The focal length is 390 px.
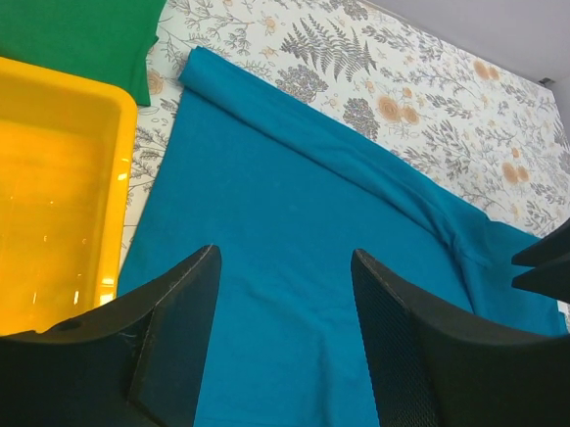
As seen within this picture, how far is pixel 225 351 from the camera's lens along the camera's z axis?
0.317m

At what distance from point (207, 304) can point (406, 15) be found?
669mm

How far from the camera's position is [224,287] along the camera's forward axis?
13.15 inches

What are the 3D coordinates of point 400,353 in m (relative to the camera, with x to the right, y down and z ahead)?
(0.025, 0.031, 0.084)

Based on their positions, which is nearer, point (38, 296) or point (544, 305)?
point (38, 296)

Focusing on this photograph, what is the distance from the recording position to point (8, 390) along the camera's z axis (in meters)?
0.044

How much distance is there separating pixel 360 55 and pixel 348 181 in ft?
0.672

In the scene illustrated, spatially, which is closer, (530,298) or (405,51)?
(530,298)

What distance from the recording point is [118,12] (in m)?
0.344

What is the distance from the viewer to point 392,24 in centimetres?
58.9

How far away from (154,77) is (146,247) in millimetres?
165

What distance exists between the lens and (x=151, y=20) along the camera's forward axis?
1.182ft

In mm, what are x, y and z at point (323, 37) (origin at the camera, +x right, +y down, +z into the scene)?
(51, -231, 500)

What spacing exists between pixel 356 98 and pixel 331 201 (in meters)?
0.162

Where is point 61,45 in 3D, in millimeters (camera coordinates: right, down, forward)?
(-181, -136, 306)

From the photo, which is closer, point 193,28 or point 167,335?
point 167,335

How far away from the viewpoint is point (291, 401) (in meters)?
0.331

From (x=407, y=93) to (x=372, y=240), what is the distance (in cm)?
25.1

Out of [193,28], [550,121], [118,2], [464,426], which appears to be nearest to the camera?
[464,426]

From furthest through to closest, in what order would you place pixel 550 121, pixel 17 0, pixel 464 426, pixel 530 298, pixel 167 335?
pixel 550 121 > pixel 530 298 > pixel 17 0 > pixel 167 335 > pixel 464 426

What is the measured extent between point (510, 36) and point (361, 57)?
0.374m

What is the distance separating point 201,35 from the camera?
1.329ft

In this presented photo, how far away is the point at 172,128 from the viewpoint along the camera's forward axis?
0.356 m
